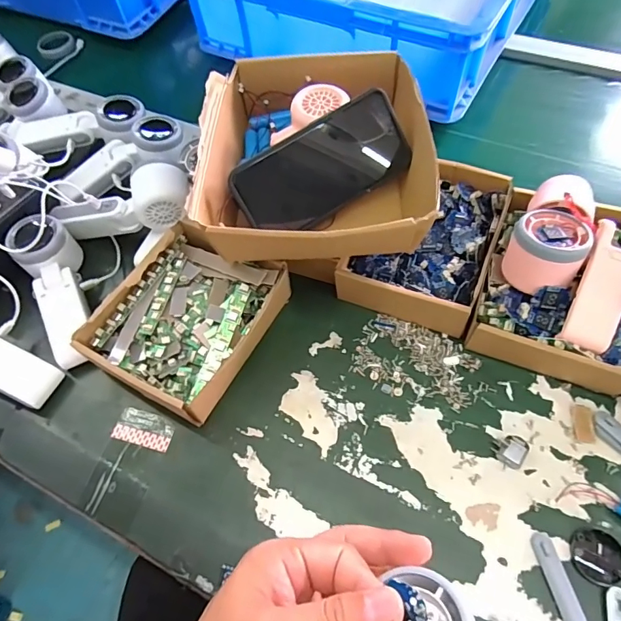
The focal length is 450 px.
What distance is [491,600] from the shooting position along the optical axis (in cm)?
32.7

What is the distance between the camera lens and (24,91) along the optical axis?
58.5 cm

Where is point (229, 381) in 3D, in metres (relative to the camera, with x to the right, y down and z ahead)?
(-0.074, 0.065, 0.411)

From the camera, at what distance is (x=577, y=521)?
0.349 m

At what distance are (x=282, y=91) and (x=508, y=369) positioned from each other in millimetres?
368

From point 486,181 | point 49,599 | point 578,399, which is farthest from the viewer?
point 49,599

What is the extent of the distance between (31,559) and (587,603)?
3.849ft

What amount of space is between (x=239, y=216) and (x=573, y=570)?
411mm

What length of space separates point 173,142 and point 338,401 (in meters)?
0.357

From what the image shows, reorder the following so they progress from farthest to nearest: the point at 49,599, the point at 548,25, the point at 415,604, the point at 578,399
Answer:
the point at 548,25 → the point at 49,599 → the point at 578,399 → the point at 415,604

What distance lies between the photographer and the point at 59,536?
42.36 inches

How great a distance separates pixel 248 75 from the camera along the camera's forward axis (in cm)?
47.5

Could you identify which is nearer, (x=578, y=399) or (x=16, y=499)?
(x=578, y=399)

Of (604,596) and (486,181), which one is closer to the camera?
(604,596)

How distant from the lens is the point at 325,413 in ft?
1.331

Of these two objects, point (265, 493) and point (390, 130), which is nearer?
point (265, 493)

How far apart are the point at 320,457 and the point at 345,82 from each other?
0.380m

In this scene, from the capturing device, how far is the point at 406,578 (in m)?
0.233

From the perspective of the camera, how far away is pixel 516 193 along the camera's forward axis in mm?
446

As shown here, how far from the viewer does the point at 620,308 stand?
0.363m

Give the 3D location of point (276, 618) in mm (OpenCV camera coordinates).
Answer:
(-15, 135, 197)

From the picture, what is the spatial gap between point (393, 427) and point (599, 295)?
0.199 m

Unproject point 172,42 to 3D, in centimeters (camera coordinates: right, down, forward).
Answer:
(-24.1, -46.9, 78.9)
